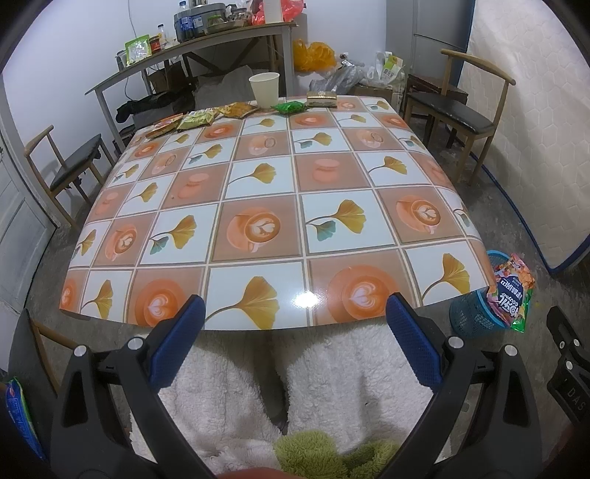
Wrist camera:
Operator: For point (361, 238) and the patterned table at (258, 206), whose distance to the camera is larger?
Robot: patterned table at (258, 206)
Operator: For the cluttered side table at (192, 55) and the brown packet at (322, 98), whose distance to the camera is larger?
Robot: cluttered side table
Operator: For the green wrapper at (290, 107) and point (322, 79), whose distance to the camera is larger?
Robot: point (322, 79)
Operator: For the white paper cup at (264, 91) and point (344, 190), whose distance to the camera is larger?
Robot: white paper cup at (264, 91)
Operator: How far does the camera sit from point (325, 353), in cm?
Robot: 18.8
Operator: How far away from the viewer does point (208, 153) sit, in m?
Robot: 0.379
